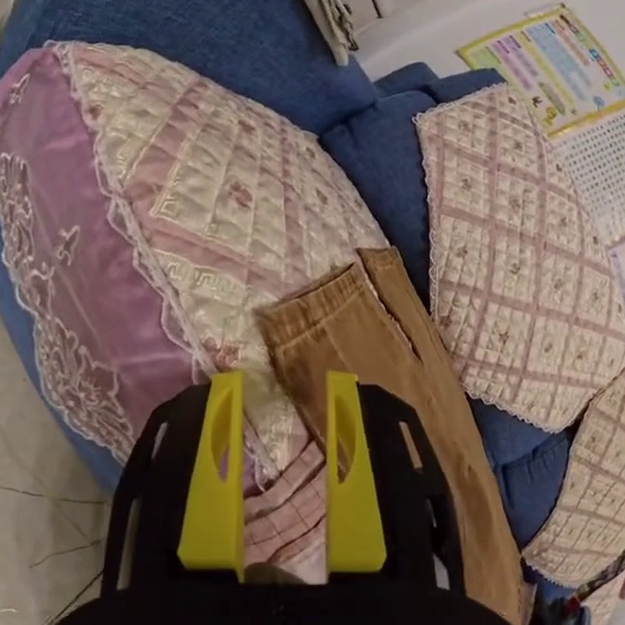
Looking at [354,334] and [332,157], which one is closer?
[354,334]

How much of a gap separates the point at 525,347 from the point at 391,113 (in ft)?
3.331

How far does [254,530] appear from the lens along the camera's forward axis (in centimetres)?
29.2

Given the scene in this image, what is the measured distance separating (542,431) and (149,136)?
166.8 cm

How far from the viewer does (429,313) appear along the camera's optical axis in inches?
45.99

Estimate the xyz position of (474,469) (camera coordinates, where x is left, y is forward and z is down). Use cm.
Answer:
(-43.3, 69.7, 38.7)

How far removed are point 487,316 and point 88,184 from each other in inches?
47.91

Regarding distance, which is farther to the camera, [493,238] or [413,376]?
[493,238]

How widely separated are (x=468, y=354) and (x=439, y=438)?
0.598 metres

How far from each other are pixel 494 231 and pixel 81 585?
1.881m

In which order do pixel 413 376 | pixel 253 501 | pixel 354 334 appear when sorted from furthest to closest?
1. pixel 413 376
2. pixel 354 334
3. pixel 253 501

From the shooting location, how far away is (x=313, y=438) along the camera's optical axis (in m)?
0.366

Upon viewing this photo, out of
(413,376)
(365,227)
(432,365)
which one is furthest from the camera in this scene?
(365,227)

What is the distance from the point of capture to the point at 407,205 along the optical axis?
1.084 meters

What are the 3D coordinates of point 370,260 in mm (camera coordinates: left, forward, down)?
(-151, 818, -135)

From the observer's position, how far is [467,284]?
1088mm

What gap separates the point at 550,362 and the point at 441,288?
58.6cm

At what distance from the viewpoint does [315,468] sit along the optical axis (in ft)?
1.135

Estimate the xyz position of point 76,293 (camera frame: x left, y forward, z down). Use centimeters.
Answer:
(28.8, 32.5, -3.6)

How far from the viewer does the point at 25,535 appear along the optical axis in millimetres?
518

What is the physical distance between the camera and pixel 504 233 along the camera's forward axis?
1083 mm

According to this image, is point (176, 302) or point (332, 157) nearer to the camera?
point (176, 302)

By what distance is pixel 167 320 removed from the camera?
312mm
